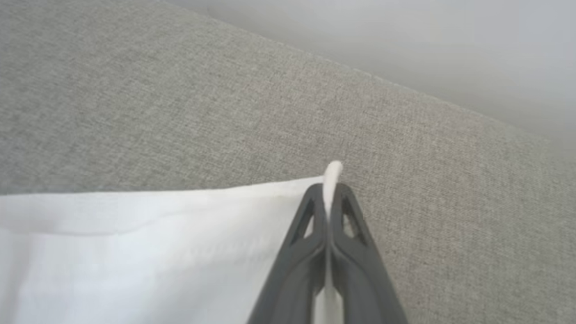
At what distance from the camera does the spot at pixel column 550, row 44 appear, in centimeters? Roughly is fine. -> Approximately 24 cm
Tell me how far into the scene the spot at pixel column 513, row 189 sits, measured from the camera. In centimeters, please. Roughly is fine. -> Approximately 16 cm
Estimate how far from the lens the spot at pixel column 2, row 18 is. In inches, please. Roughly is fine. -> Approximately 7 in
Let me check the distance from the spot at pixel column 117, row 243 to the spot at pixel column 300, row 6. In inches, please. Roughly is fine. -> Approximately 10 in
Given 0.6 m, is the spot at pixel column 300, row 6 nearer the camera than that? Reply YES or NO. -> YES
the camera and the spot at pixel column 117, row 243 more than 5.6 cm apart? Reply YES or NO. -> YES
